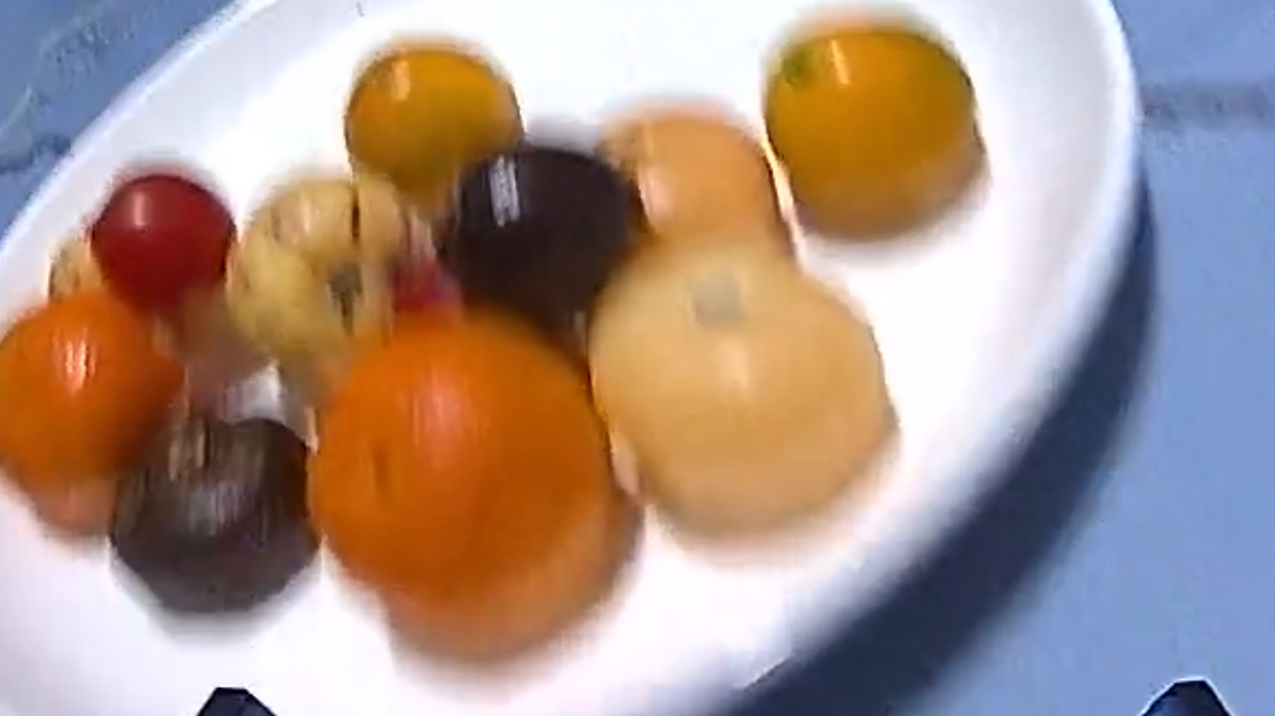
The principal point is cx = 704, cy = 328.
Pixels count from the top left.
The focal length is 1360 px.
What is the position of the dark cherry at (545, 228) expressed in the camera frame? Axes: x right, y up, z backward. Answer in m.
(-0.026, 0.018, -0.201)
